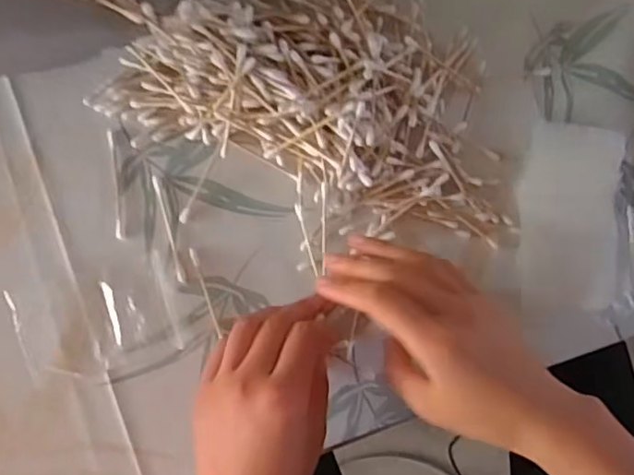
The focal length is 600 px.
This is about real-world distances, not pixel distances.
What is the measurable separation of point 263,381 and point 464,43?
28.2cm

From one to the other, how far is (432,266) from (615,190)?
16.6 centimetres

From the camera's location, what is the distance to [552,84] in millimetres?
444

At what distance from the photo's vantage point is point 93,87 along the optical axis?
1.376ft

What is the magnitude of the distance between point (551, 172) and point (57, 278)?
1.117ft

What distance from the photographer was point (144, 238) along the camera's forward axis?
41.2cm

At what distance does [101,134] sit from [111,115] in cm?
1.4

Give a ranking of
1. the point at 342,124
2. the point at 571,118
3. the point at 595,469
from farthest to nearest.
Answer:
the point at 571,118
the point at 342,124
the point at 595,469

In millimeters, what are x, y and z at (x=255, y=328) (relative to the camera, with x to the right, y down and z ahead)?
(-35, 56, 361)

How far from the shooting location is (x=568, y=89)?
0.444 metres

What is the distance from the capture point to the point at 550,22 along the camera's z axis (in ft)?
1.472

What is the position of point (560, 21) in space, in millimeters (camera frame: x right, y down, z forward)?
(185, -161, 449)

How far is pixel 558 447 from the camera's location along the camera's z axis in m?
0.307

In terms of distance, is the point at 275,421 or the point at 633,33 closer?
the point at 275,421

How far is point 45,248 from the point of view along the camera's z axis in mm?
410

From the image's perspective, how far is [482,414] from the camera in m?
0.315

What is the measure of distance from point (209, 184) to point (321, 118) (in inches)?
3.46

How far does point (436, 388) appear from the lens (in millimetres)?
320

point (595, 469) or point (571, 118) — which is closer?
point (595, 469)

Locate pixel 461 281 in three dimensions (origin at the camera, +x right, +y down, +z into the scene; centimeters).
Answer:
(8.9, 2.7, 35.1)

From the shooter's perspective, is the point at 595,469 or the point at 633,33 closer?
the point at 595,469

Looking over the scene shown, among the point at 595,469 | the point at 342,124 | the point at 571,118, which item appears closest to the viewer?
the point at 595,469

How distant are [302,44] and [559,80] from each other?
0.195 meters
